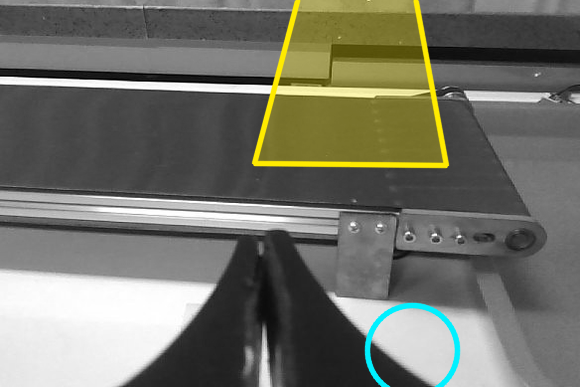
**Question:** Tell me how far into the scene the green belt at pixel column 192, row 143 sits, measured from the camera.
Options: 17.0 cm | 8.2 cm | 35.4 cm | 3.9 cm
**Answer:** 35.4 cm

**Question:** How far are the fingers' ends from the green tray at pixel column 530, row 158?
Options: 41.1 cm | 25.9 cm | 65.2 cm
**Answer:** 41.1 cm

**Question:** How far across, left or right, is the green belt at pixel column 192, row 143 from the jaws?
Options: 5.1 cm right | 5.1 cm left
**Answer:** 5.1 cm left

